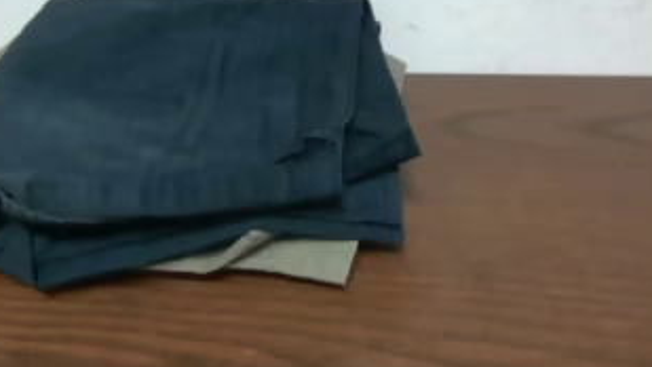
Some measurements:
What depth does the camera see pixel (32, 266) at?
(A) 35.0 cm
(B) 71.9 cm
Answer: (A)
What depth does the camera see pixel (150, 281) at?
(A) 21.6 cm
(B) 37.5 cm
Answer: (B)
What depth does the camera see pixel (239, 188) at?
(A) 59.3 cm
(B) 34.7 cm
(C) 101.4 cm
(D) 173.3 cm
Answer: (B)
What depth does the camera see pixel (81, 174) at?
(A) 70.1 cm
(B) 34.6 cm
Answer: (B)
What depth does the camera see pixel (425, 342) at?
(A) 33.2 cm
(B) 16.8 cm
Answer: (A)
What depth does the camera see pixel (553, 119) at?
(A) 52.9 cm
(B) 28.8 cm
Answer: (A)
